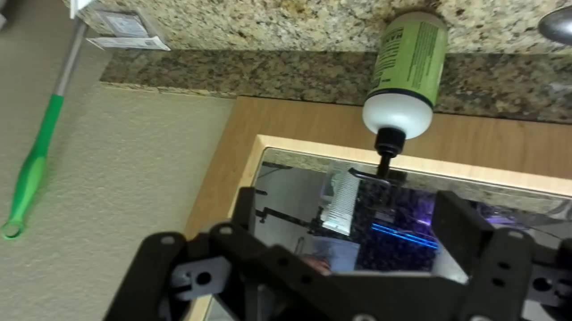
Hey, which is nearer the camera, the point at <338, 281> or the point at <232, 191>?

point at <338, 281>

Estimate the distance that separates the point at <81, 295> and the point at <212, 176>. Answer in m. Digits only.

0.26

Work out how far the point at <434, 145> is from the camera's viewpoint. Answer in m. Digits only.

0.35

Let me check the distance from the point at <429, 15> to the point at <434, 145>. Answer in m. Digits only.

0.13

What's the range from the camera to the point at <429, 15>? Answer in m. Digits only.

0.33

